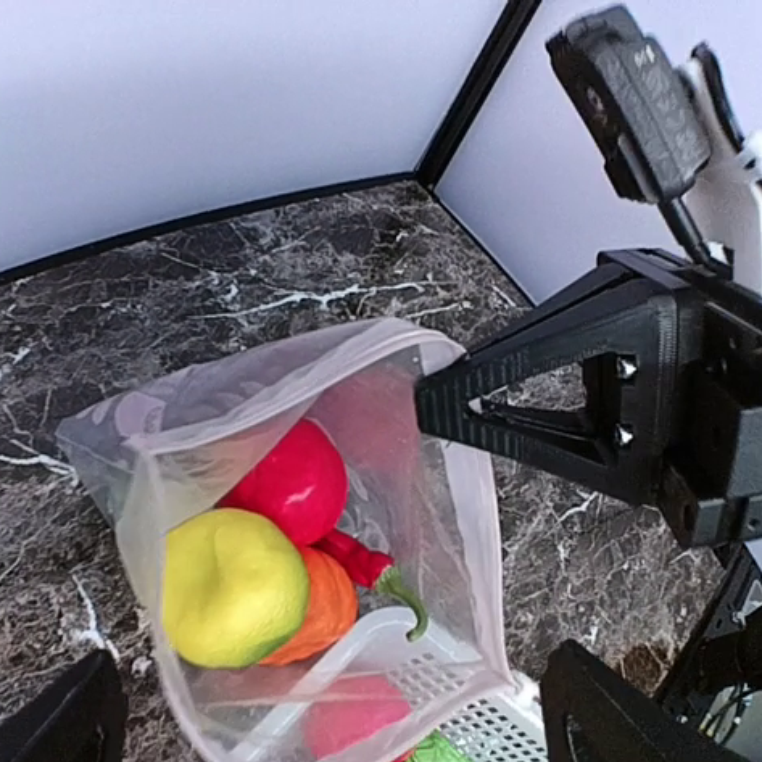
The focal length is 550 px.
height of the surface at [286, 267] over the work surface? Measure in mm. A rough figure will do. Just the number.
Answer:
0
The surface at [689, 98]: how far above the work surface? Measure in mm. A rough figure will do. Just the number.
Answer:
401
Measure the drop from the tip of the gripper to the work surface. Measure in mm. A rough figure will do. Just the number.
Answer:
319
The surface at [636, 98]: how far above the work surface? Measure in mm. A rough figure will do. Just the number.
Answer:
393
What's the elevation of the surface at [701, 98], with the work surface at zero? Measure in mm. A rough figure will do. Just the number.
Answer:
403
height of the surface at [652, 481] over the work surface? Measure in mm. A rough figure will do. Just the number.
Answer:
320
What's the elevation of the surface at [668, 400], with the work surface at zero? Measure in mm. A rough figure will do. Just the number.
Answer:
340
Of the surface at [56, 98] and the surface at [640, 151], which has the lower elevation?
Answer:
surface at [56, 98]
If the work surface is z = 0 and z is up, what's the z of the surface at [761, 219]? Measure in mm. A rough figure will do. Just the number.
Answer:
391
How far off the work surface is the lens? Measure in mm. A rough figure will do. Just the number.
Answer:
420
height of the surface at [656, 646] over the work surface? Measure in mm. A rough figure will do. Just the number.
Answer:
0
